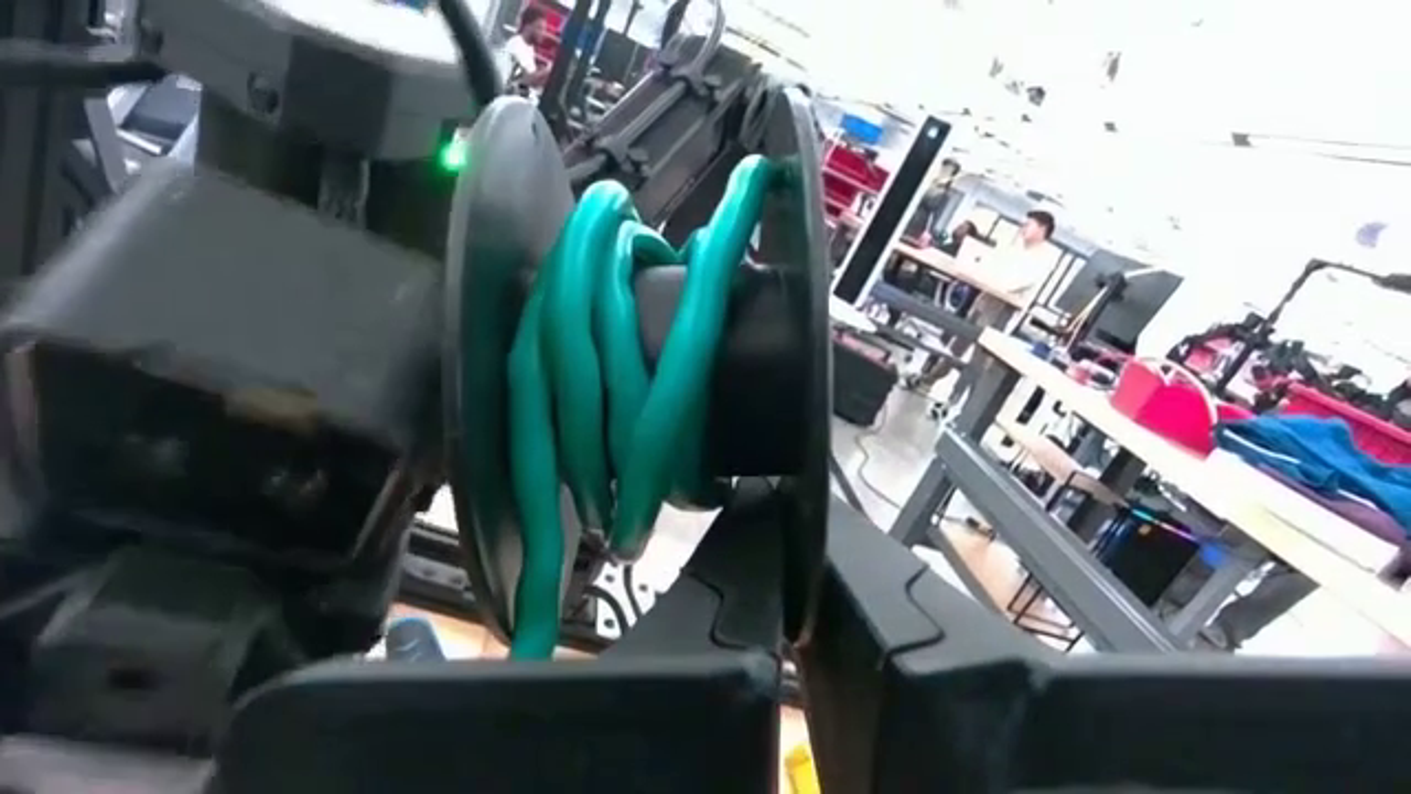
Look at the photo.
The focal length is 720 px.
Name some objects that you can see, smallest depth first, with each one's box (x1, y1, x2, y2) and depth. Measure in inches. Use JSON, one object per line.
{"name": "green rubber tube", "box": [509, 157, 776, 657], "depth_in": 3.7}
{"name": "blue jacket", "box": [1217, 415, 1411, 538], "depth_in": 47.0}
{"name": "red bag", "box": [1111, 360, 1219, 457], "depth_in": 55.3}
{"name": "black computer monitor", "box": [833, 117, 950, 302], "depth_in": 126.2}
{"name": "black computer monitor", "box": [1054, 249, 1182, 353], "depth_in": 150.8}

